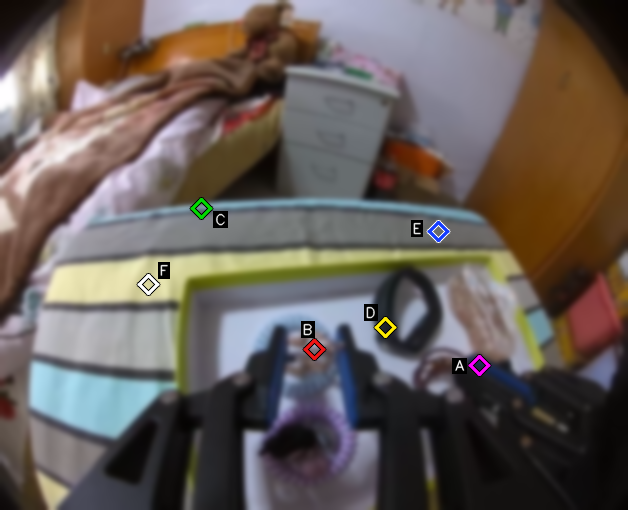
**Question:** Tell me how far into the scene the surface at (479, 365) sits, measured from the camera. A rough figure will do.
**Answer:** 11 cm from the camera.

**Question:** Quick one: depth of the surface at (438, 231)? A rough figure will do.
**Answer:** The depth is 26 cm.

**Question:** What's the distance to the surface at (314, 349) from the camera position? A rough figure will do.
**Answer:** I'd say 14 cm.

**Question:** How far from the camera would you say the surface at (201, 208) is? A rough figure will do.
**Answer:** Close to 22 cm.

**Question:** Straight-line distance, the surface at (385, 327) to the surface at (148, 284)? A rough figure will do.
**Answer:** Just about 18 cm.

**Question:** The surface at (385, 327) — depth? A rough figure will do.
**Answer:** It's roughly 15 cm from the lens.

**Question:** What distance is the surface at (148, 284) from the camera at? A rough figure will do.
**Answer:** About 16 cm from the camera.

